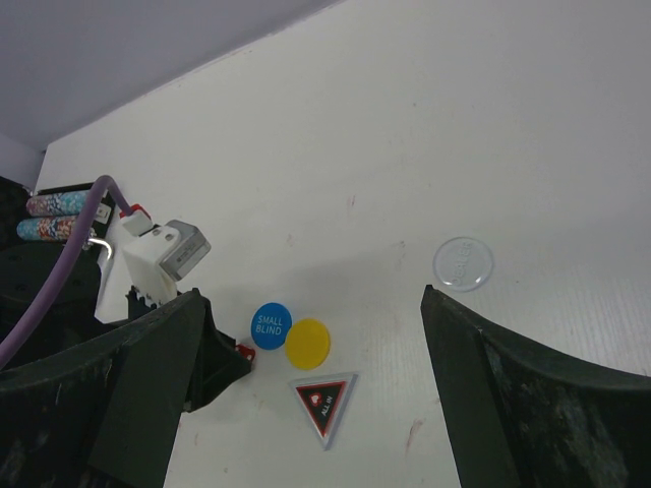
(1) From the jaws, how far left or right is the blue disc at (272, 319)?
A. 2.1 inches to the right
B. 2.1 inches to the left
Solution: B
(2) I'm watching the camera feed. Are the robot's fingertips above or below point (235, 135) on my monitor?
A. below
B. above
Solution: A
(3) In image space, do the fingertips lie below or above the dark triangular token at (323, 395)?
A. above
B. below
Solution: A
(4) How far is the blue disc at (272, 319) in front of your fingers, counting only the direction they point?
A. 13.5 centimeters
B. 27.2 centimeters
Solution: A
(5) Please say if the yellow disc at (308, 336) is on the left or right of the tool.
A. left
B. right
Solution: A
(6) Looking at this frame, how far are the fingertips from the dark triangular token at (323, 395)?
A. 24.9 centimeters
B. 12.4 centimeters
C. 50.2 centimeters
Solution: A
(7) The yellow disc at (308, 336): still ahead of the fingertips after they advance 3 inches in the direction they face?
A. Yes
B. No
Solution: A
